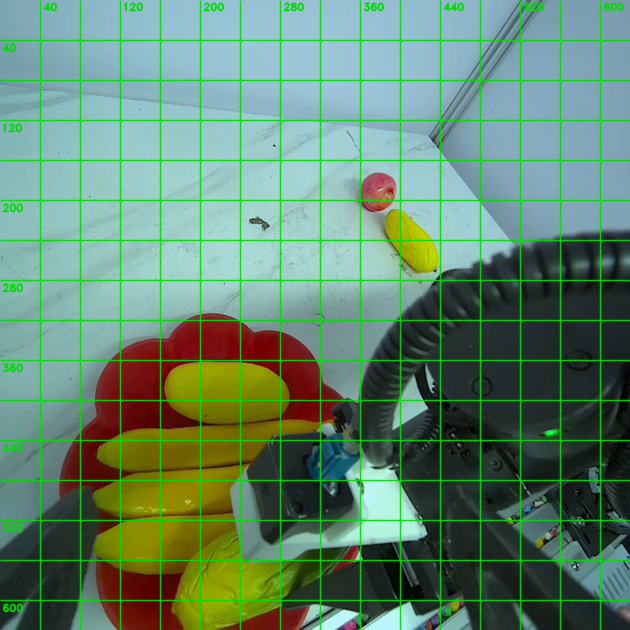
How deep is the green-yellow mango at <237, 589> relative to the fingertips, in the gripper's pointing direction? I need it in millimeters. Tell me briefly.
About 56 millimetres.
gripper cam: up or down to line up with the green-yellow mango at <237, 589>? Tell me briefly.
Head down to aim at the green-yellow mango at <237, 589>.
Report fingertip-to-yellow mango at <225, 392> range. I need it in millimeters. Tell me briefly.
Around 232 millimetres to the yellow mango at <225, 392>.
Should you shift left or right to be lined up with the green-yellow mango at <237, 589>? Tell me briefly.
Left, no doubt.
